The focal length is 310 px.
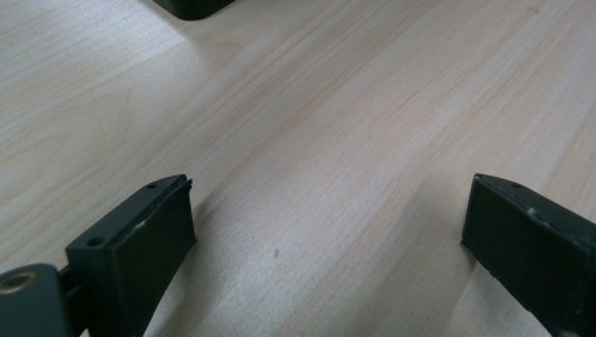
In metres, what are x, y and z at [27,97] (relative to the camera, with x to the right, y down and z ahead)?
(-0.113, -0.030, 0.126)

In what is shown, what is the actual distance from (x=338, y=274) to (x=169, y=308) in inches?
2.04

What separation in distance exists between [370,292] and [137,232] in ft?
0.22

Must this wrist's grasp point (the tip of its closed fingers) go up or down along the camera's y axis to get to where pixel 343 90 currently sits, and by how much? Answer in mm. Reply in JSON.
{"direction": "up", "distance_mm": 41}

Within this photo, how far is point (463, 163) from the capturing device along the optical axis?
0.11 m

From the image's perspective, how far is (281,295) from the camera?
0.09m

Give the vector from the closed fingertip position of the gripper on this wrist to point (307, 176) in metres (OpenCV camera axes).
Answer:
(-0.006, -0.005, -0.003)

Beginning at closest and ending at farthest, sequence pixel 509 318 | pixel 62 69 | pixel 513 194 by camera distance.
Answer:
pixel 513 194, pixel 509 318, pixel 62 69

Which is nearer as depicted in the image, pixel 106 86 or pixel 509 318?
pixel 509 318

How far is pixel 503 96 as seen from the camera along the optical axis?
128 millimetres

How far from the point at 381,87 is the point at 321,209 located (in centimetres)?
6.1

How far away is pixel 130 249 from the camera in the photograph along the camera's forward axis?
0.206ft

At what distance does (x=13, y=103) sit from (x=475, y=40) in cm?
20.5

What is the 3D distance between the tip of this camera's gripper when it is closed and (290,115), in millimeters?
33

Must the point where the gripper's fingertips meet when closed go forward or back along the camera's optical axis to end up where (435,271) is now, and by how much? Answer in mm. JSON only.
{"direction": "back", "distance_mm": 18}

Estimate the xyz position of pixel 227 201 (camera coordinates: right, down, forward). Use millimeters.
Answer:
(-25, 11, 106)

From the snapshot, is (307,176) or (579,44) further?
(579,44)

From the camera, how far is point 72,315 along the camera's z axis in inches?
2.16

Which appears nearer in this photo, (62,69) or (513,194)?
(513,194)

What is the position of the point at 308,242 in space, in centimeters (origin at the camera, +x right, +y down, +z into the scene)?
(0.3, 2.4, 10.0)

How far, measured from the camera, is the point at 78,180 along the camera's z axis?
10.9 cm

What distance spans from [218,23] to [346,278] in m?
0.13

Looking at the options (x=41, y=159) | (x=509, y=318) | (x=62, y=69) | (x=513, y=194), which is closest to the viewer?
(x=513, y=194)

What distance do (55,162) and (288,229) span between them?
9.1 centimetres

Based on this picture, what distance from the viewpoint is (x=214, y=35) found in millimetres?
143

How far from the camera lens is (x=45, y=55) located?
137mm

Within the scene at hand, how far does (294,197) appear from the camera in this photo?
4.21 inches
